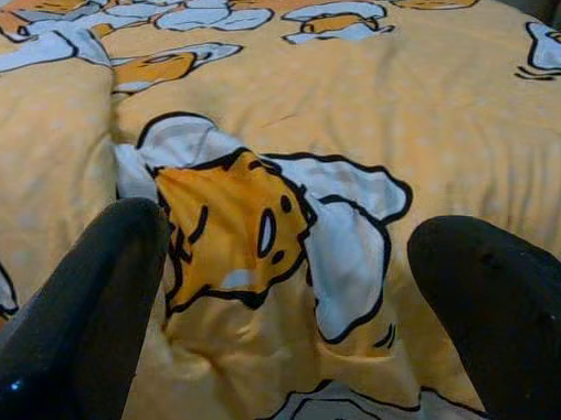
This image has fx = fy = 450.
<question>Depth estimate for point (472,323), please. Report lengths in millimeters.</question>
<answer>86 millimeters</answer>
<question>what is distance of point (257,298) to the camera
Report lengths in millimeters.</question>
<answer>328 millimeters</answer>
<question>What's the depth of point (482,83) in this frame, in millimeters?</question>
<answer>454 millimeters</answer>
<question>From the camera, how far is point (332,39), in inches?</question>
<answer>20.7 inches</answer>
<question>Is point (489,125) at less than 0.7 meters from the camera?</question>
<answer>Yep</answer>
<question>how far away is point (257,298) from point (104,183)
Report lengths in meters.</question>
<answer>0.139 meters</answer>
